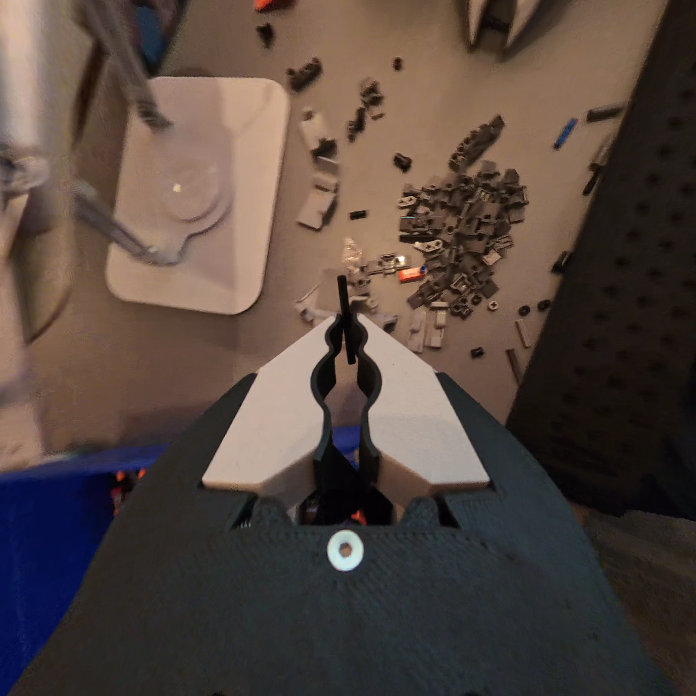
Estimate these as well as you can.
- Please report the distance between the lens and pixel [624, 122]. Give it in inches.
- 9.2 in
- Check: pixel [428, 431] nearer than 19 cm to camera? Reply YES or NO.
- YES
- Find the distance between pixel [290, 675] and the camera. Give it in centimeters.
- 3.7 cm
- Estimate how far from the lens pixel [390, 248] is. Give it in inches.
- 10.4 in
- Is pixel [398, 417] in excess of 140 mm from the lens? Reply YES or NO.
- NO
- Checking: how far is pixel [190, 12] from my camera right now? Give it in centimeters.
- 29.7 cm
